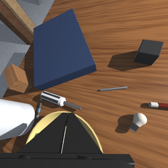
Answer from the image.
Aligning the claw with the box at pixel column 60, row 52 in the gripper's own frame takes 0.032 m left and 0.105 m up.
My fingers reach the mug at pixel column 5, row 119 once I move 0.120 m left, 0.031 m down and 0.039 m forward.
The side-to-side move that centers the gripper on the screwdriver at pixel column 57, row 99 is 0.033 m left.
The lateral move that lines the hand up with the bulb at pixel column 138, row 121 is 0.116 m right.
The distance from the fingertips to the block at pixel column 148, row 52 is 0.189 m.
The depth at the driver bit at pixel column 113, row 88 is 0.192 m.
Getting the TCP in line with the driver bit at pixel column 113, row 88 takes 0.094 m right and 0.017 m up.
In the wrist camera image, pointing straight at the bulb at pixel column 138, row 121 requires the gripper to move down.
